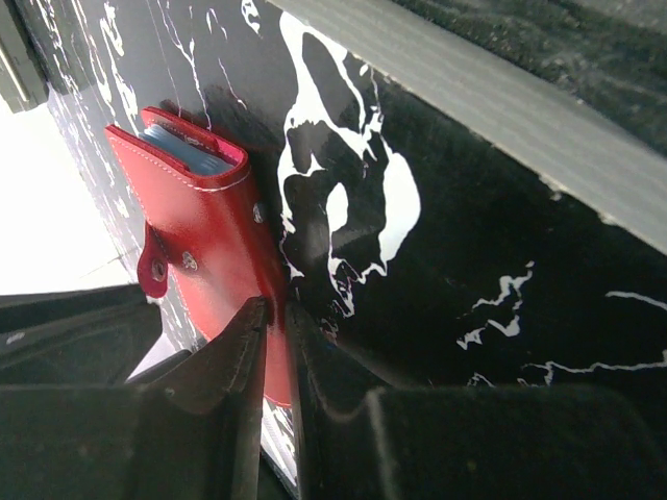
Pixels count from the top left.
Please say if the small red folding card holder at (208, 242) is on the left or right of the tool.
Left
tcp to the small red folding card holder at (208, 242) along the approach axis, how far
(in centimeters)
1.1 cm
